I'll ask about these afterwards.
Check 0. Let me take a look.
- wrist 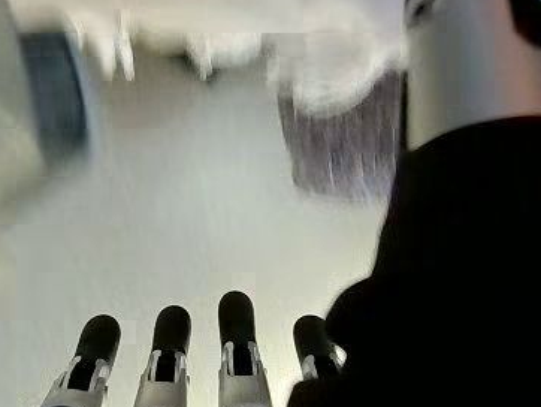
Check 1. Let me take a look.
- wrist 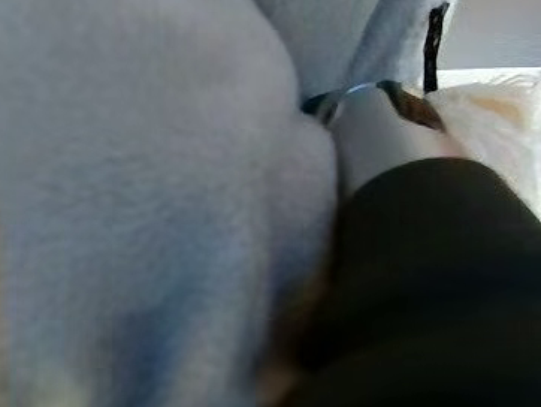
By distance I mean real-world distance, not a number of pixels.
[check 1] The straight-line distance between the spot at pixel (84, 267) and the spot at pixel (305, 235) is 3.4 cm.
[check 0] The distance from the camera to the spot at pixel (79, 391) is 10.3 cm.
